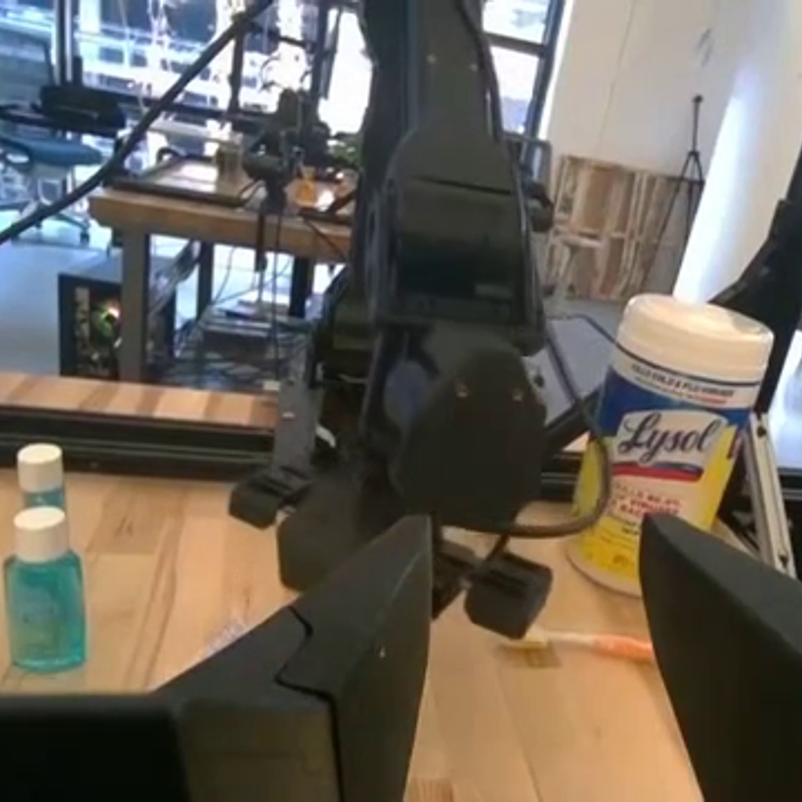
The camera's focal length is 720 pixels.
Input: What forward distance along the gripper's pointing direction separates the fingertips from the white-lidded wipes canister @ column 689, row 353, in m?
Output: About 0.372 m.
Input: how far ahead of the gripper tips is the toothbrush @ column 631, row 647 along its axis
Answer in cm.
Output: The toothbrush @ column 631, row 647 is 30.3 cm ahead.
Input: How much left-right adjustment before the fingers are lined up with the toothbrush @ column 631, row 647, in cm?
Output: About 9.1 cm right.
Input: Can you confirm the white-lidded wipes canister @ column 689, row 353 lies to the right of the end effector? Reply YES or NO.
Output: YES
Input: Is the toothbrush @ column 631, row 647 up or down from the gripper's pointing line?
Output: It's down in the gripper's frame.
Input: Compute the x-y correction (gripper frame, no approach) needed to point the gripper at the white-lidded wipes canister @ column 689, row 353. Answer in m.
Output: Go 0.130 m right and 0.075 m down.
